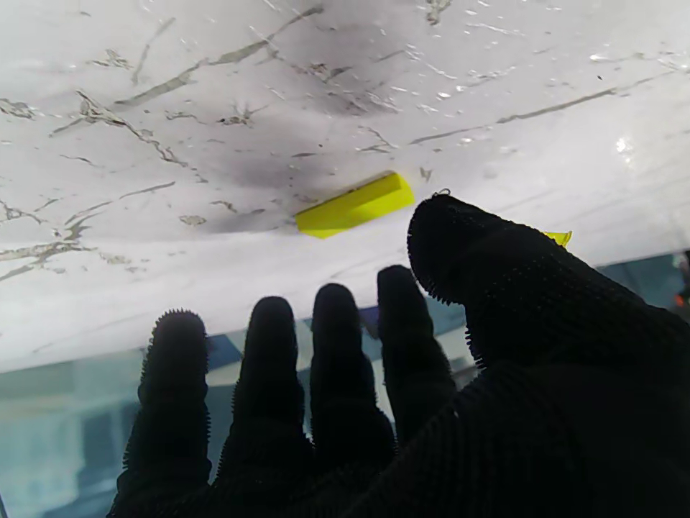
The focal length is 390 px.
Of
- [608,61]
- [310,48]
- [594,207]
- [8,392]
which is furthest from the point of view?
[8,392]

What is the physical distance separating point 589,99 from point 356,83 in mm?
82

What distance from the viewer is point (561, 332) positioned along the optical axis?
2.34 inches

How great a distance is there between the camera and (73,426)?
44.1 cm

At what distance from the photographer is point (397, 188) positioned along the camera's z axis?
14.4 centimetres

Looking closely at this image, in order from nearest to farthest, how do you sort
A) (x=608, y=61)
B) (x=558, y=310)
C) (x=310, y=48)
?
(x=558, y=310) < (x=310, y=48) < (x=608, y=61)

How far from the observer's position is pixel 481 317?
0.072m

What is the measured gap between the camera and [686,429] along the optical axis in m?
0.046

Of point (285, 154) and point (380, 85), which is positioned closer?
point (380, 85)

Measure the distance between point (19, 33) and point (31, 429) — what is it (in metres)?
0.502

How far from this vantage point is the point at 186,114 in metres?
0.094

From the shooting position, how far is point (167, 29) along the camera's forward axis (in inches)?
2.81

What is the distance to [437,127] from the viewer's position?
0.121 m

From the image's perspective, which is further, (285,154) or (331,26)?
(285,154)

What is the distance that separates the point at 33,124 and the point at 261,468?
9.3cm

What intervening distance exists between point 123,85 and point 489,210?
0.558 ft

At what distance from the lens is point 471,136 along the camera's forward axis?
130 millimetres

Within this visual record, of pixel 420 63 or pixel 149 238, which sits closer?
pixel 420 63

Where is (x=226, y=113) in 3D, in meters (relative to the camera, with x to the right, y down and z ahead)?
(-0.028, -0.035, 0.096)

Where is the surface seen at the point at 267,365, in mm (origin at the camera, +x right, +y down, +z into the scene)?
(-24, 33, 124)

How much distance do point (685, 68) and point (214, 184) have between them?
15.3cm

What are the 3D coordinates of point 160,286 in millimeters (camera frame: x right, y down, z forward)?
(-95, 14, 210)
